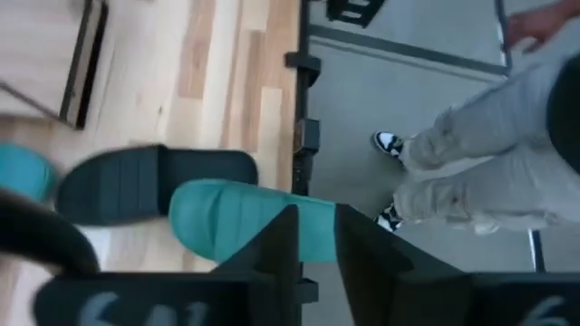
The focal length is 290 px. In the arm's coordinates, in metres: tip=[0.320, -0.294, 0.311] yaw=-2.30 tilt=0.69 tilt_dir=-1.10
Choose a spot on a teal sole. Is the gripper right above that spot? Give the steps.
Teal sole: pixel (237, 220)
Going straight down, the gripper lands at: (235, 241)
Offset right in the picture ≈ -0.004 m
Offset up in the picture ≈ 0.023 m
Picture right, in the arm's axes = (cos(yaw), sin(yaw)) = (cos(-2.30), sin(-2.30)) = (-0.666, -0.746)
Picture up, in the arm's axes = (-sin(yaw), cos(yaw)) = (0.746, -0.666)
Move = offset right × picture right + offset up × picture up = -0.004 × (-0.666, -0.746) + 0.023 × (0.746, -0.666) = (0.020, -0.012) m
New position = tip + move = (0.320, -0.294) + (0.020, -0.012) = (0.340, -0.306) m
Length of the move = √(0.020² + (-0.012)²) = 0.023 m
Lined up (within 0.02 m)? 0.023 ≥ 0.02, so no
